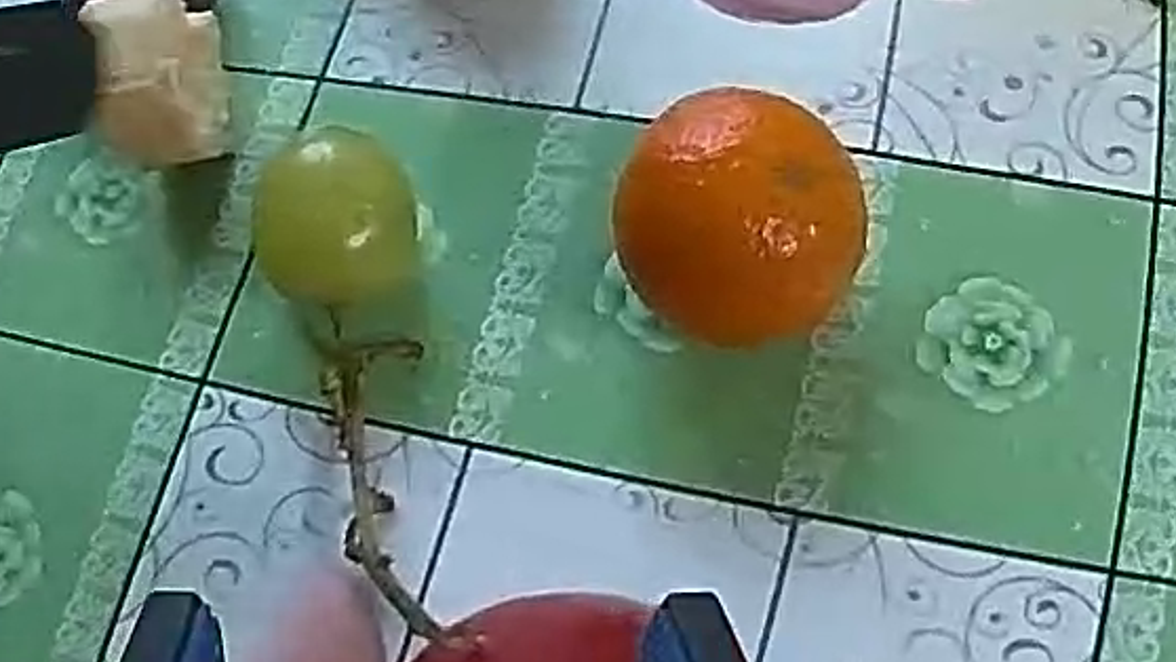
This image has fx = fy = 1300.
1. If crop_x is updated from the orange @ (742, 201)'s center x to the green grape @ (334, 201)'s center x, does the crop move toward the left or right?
left
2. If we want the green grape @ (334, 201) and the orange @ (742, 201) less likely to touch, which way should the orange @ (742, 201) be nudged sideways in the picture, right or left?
right
